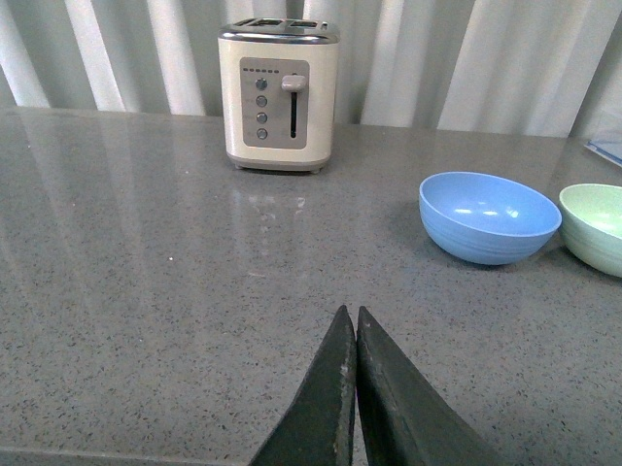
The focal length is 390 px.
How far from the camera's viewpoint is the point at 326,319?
1.018 ft

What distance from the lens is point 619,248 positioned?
1.120 ft

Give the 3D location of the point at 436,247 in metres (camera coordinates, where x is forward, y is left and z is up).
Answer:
(0.408, -0.133, -0.009)

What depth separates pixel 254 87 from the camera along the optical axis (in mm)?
473

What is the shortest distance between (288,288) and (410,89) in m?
0.56

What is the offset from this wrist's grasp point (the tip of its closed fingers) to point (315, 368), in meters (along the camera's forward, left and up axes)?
(-0.027, 0.008, -0.004)

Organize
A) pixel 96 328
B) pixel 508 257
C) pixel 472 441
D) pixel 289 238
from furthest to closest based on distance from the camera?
pixel 289 238 → pixel 508 257 → pixel 96 328 → pixel 472 441

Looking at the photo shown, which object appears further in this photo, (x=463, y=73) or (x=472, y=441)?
(x=463, y=73)

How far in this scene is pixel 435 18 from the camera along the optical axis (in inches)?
26.85

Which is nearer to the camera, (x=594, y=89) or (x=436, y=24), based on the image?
(x=436, y=24)

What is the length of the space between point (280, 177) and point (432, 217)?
25.6 cm

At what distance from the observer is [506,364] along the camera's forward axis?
27.8cm

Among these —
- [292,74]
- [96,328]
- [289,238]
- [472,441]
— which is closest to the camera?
[472,441]

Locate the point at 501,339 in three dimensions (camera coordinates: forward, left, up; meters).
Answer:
(0.299, -0.149, -0.078)

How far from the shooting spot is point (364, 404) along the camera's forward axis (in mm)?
83

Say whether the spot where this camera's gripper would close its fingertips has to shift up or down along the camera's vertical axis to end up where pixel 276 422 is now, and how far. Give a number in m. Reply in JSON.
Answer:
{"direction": "down", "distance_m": 0.090}

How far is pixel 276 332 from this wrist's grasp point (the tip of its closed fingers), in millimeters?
205

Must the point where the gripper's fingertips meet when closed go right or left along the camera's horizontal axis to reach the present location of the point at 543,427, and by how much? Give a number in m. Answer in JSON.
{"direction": "right", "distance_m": 0.136}

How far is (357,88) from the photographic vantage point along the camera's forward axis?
75.6 centimetres

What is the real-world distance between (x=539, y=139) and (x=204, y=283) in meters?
0.74

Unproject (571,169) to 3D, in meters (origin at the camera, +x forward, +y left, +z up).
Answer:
(0.638, -0.434, 0.116)

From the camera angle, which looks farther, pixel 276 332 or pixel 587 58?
pixel 587 58

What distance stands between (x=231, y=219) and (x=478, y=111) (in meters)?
0.59

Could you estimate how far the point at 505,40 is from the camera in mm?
697

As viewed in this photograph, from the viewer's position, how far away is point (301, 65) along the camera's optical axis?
1.495 feet

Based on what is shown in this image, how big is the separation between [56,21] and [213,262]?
0.68 metres

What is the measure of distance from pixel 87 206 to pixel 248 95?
235mm
